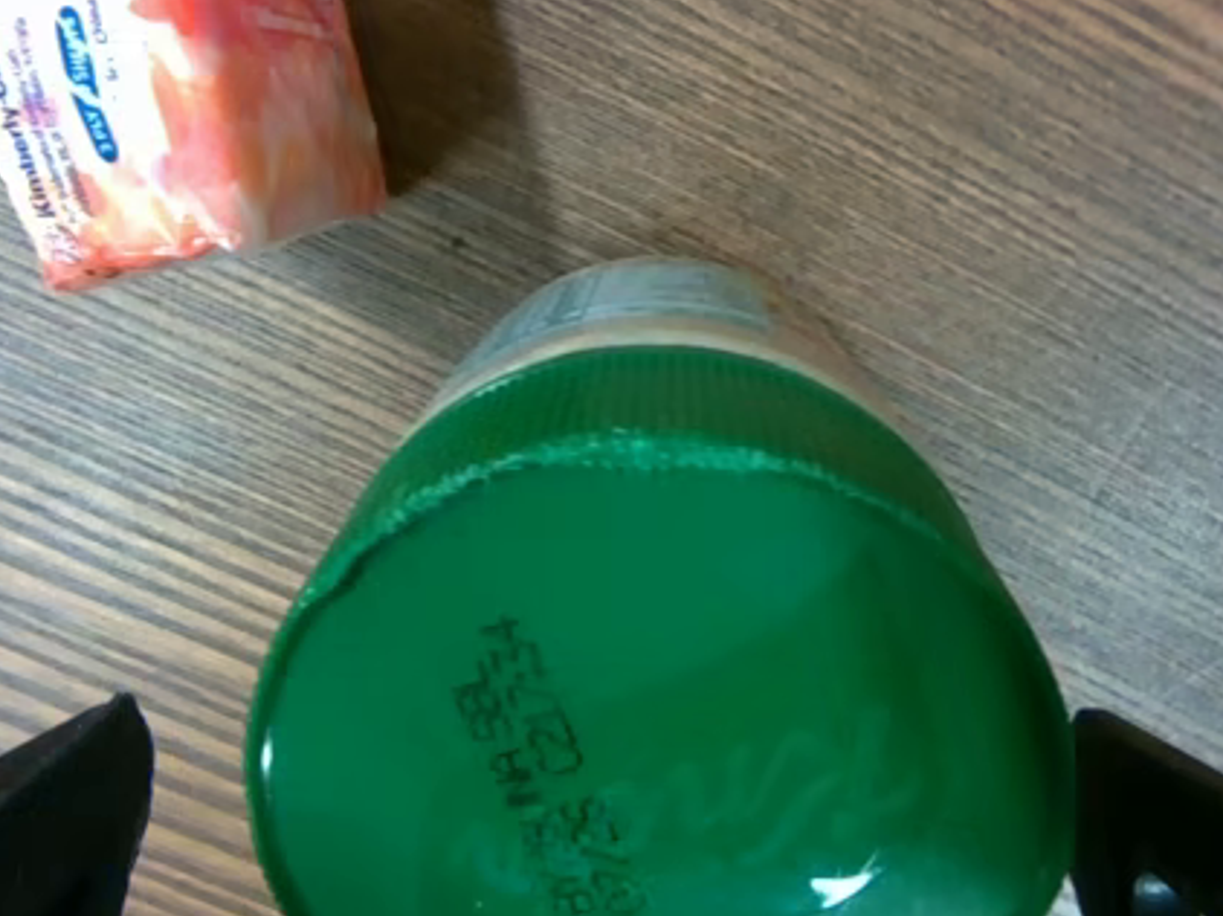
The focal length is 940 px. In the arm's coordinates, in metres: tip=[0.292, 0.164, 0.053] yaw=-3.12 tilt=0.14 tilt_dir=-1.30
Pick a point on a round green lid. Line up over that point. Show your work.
Round green lid: at (659, 702)
Where the gripper would land: (600, 754)
Error right in the image ≈ 0.005 m
Error up in the image ≈ 0.018 m
Image right, in the arm's axes = (cos(yaw), sin(yaw)) = (cos(-3.12), sin(-3.12)) = (-1.000, -0.022)
Image up, in the arm's axes = (-sin(yaw), cos(yaw)) = (0.022, -1.000)
Move = error right * image right + error up * image up = 0.005 * (-1.000, -0.022) + 0.018 * (0.022, -1.000) = (-0.005, -0.018) m
New position = tip + move = (0.292, 0.164) + (-0.005, -0.018) = (0.287, 0.146) m
Length of the move = sqrt((-0.005)^2 + (-0.018)^2) = 0.019 m
Lined up already (within 0.02 m)? 0.019 < 0.02, so yes
